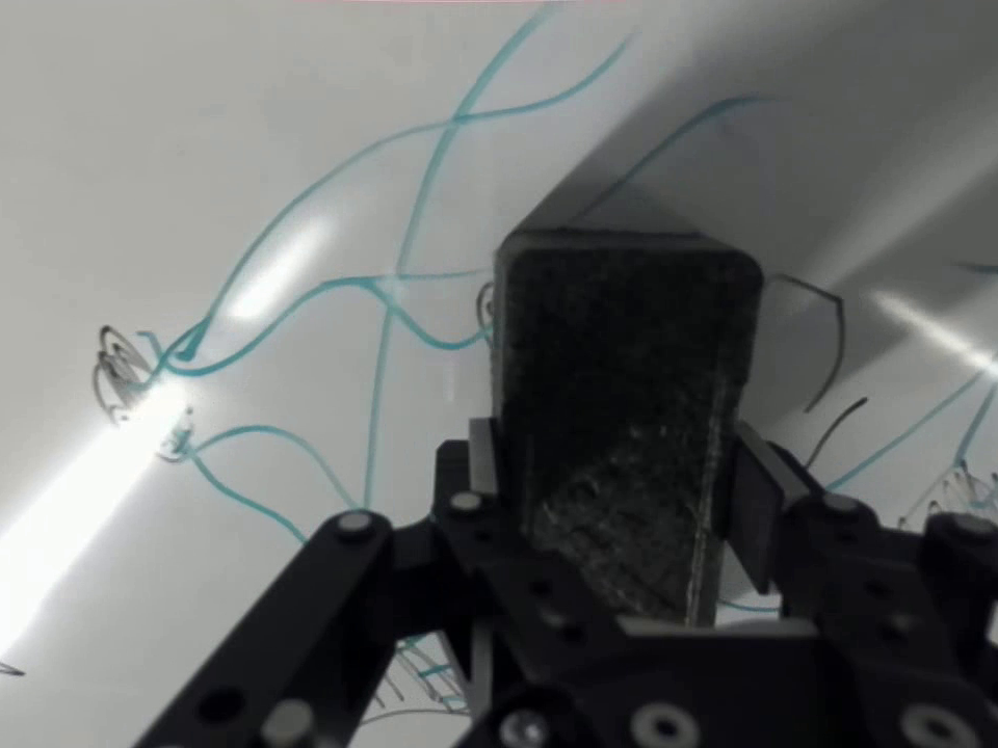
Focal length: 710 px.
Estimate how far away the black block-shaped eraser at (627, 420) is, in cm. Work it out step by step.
Physical size ≈ 4.9 cm
Edge pixels: (492, 401), (732, 435)
Size in the image = √((732 − 492)² + (435 − 401)²) = 242 px
Depth = focal length × physical size / size in the image = 710 × 4.9 / 242 = 14.4 cm
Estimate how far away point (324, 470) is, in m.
0.19
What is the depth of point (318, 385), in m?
0.18
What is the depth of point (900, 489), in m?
0.18
